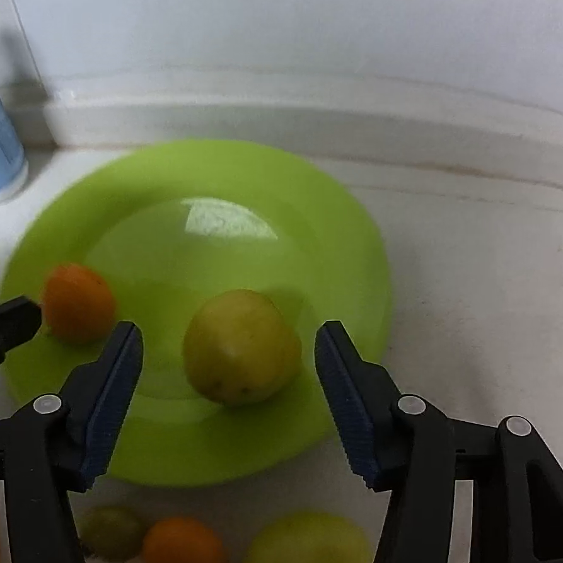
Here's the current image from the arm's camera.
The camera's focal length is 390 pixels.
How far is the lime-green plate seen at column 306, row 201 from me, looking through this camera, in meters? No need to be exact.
Close to 0.24 meters.
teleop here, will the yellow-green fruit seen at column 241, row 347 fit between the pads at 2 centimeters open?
No.
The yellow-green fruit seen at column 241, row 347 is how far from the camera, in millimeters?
Estimated at 143 millimeters.
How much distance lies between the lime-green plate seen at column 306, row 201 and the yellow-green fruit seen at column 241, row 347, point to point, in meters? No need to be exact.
Just about 0.12 meters.
